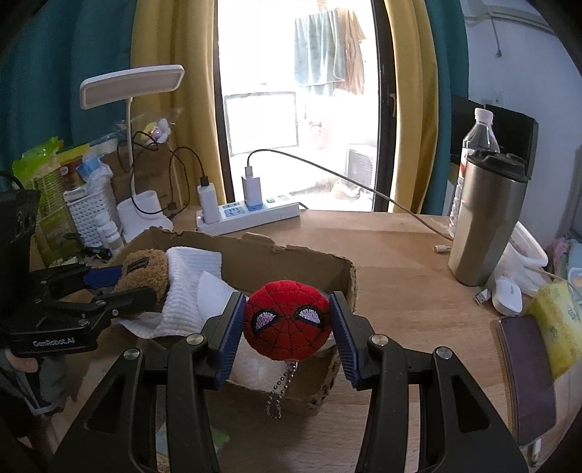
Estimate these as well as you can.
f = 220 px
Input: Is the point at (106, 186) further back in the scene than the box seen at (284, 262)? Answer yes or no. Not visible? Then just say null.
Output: yes
